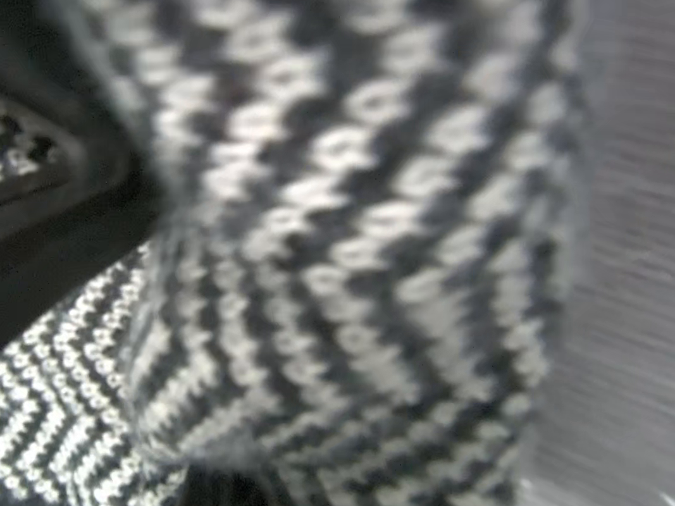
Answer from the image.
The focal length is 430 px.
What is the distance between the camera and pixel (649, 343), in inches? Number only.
3.6
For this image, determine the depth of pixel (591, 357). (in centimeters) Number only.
9.5
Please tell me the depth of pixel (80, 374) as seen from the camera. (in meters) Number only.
0.096
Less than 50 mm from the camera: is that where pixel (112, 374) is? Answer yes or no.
No
